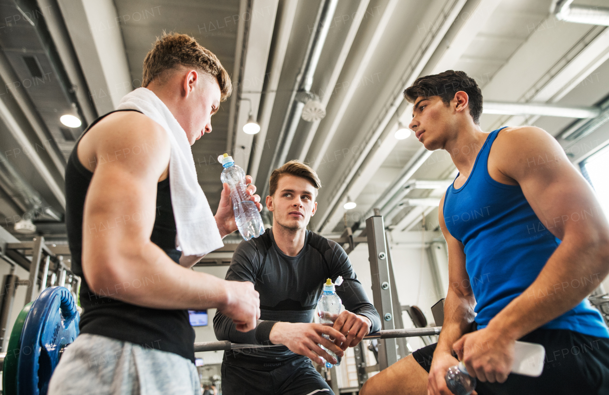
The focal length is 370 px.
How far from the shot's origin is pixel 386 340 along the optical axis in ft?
7.87

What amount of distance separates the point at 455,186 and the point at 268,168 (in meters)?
5.13

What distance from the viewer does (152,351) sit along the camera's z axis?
2.28 ft

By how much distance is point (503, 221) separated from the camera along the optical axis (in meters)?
1.20

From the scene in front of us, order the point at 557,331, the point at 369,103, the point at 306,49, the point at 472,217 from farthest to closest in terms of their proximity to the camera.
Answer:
1. the point at 369,103
2. the point at 306,49
3. the point at 472,217
4. the point at 557,331

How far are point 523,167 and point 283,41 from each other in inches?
119

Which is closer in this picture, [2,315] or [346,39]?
[346,39]

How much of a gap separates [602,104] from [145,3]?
18.8 ft

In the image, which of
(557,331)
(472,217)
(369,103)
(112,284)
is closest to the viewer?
(112,284)

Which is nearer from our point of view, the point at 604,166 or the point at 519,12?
the point at 519,12

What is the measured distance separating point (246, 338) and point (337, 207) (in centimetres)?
601

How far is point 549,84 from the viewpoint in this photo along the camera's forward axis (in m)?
4.46

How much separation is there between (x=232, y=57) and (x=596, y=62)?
4.07 m

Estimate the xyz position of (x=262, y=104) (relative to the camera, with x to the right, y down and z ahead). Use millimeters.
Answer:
(-537, -1183, 4656)

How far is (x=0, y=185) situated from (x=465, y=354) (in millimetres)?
7603

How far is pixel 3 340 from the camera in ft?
15.9

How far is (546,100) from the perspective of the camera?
4863 millimetres

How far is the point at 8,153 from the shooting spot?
5.18 m

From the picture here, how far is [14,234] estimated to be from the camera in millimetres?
8062

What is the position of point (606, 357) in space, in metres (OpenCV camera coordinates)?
(0.80, 0.42, 0.96)

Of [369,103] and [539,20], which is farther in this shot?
[369,103]

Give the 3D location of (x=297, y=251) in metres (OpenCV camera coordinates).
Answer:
(-0.04, 0.28, 1.89)

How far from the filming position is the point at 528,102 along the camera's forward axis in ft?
14.9
